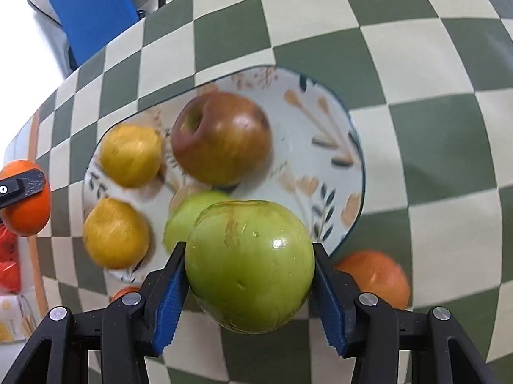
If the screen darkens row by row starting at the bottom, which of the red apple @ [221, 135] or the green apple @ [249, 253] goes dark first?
the green apple
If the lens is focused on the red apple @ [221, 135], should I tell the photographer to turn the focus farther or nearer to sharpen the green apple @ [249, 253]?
nearer
